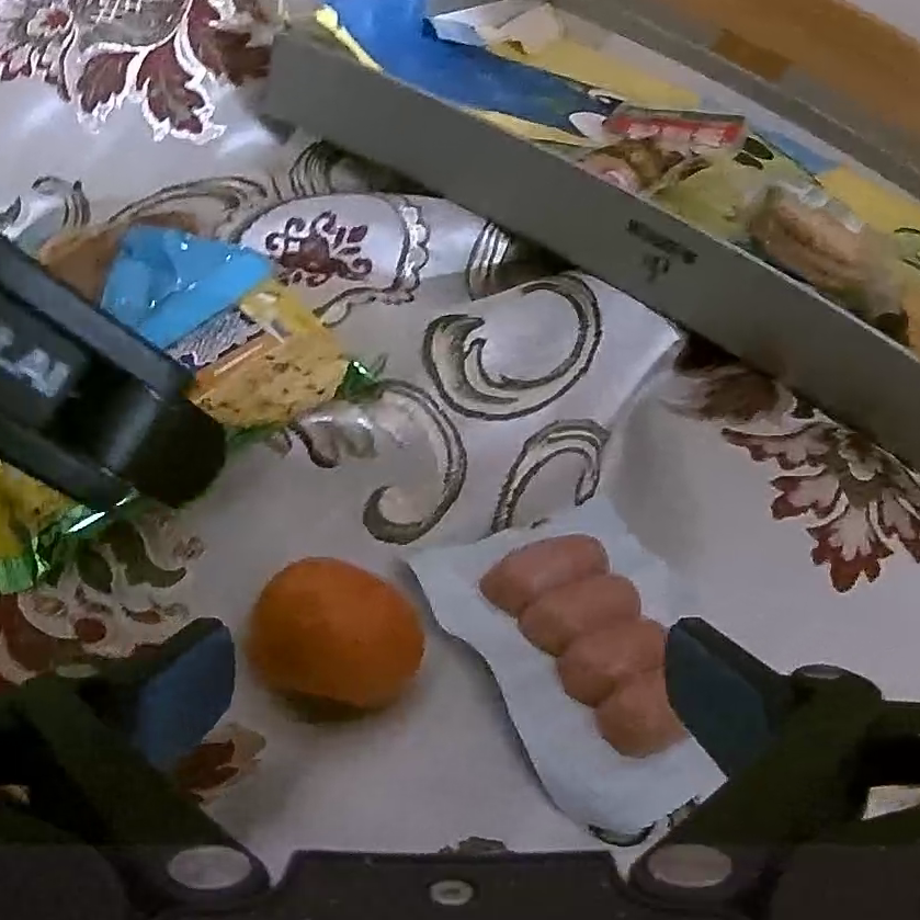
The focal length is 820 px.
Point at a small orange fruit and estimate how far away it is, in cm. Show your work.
Position in the image: (329, 629)
Opposite edges: (252, 613), (424, 651)
Size in the image = sqrt((424 - 252)^2 + (651 - 613)^2) = 176 px
Actual size: about 3.8 cm
Distance = focal length * actual size / size in the image = 820 * 3.8 / 176 = 17.7 cm
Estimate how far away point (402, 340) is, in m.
0.233
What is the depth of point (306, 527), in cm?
20.9
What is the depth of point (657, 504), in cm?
23.1
